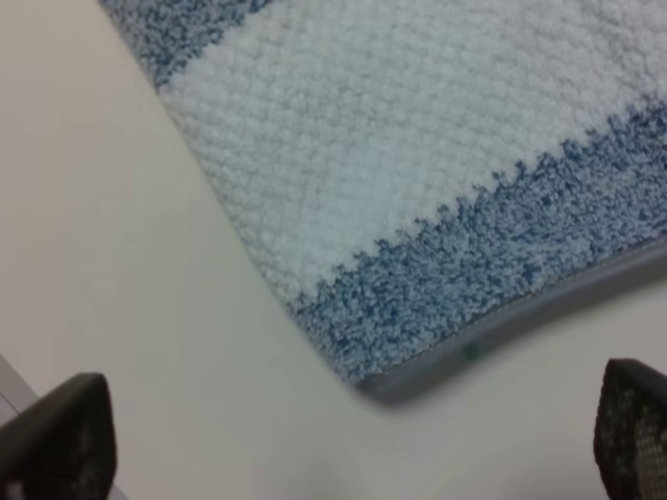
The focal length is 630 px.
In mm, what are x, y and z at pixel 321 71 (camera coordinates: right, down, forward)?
(-5, -61, 214)

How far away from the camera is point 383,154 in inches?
8.59

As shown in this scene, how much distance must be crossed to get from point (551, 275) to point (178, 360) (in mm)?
148

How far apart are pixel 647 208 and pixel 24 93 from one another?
0.233m

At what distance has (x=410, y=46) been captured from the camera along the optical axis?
214 millimetres

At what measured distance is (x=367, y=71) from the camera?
0.215m

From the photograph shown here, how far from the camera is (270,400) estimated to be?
0.850 ft

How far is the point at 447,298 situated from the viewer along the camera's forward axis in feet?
0.705

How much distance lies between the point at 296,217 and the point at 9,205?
0.120 m

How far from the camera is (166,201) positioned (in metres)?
0.251

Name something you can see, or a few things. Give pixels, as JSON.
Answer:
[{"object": "grey hem", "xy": [542, 306]}]

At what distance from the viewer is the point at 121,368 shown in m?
0.260

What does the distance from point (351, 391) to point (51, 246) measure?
13.3 cm

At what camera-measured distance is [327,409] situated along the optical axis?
258 millimetres

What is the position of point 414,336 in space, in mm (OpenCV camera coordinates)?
(26, 28, 212)
